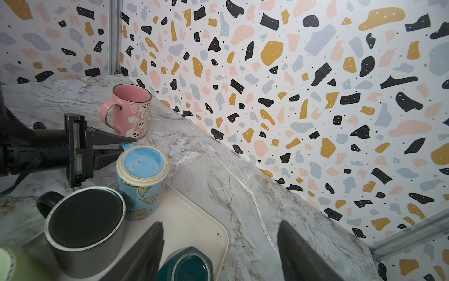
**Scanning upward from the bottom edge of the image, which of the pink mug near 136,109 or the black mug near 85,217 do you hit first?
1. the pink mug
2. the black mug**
2.

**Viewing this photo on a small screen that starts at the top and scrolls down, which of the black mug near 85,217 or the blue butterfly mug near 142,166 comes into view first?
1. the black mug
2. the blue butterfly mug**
2.

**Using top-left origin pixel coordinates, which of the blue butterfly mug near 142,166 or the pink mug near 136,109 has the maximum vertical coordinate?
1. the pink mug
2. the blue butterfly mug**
2.

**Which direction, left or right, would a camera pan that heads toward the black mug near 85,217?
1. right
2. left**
2.

